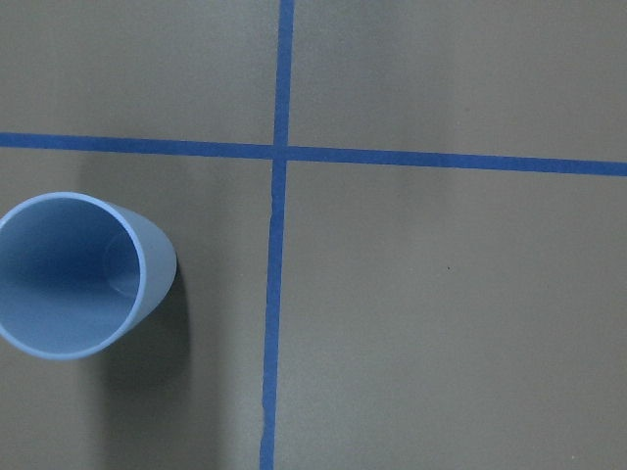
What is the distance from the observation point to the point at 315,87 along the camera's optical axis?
322mm

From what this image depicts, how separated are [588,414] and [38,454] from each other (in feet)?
1.318

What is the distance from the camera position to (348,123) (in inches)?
12.76

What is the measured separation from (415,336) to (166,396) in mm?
185

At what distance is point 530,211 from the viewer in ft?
1.089

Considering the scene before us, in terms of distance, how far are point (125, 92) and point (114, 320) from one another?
15.7 centimetres

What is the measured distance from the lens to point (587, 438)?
337mm

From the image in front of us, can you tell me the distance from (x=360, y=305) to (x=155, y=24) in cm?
24.6

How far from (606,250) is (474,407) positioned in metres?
0.153

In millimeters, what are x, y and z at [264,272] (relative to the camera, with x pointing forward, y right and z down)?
(324, -36, 28)

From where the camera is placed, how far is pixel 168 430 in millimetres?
323

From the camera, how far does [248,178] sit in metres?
0.322

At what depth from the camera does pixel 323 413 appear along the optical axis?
328 millimetres

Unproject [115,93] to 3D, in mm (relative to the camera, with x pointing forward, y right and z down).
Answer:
(316, -139, -98)

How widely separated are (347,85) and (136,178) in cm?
16.3

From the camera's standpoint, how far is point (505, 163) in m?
0.330

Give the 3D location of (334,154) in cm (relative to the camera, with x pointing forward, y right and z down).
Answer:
(32.4, 1.5, -5.7)

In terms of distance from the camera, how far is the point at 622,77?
332 millimetres
